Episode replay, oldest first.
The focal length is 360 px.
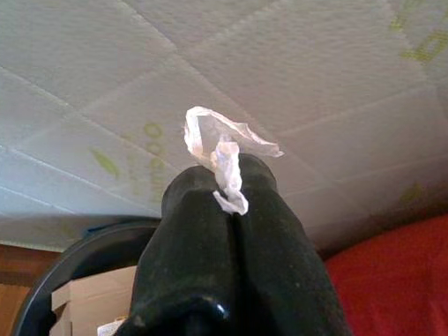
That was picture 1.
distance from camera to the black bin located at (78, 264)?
49.4 centimetres
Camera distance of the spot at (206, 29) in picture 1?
18.0 centimetres
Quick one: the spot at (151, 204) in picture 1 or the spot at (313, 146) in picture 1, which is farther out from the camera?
the spot at (151, 204) in picture 1
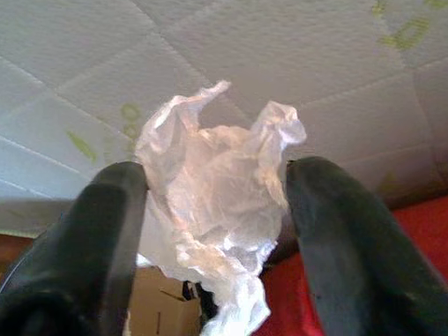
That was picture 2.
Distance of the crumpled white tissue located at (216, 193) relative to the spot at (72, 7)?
13.3 centimetres
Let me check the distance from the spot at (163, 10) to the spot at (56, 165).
25.0 centimetres
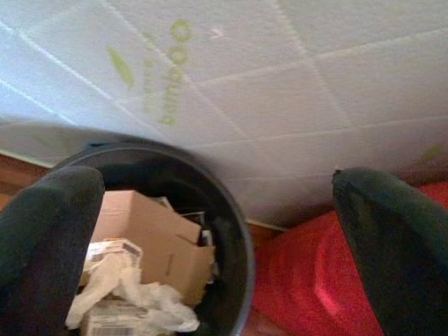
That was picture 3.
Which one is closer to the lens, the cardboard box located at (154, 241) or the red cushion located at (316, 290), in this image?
the red cushion
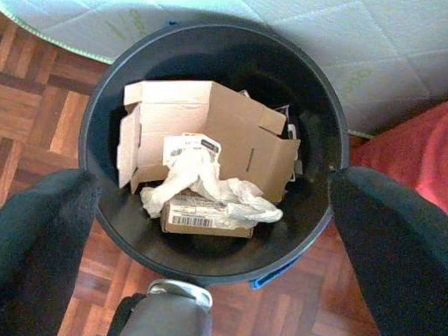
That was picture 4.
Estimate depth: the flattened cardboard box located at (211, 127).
51.7 centimetres
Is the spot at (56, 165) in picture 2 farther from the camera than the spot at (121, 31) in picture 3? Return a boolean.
true
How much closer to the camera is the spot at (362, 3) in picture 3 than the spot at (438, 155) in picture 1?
9.8 centimetres
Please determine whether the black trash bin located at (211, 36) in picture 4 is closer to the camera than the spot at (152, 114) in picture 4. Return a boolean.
true
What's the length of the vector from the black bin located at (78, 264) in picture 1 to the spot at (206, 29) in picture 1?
42.6 centimetres
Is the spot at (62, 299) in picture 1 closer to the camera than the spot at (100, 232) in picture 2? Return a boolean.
false
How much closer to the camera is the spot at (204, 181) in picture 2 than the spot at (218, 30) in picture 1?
6.6 centimetres
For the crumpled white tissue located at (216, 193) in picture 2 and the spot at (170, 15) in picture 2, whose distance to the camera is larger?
the spot at (170, 15) in picture 2
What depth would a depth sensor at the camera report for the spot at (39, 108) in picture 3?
43.2 centimetres
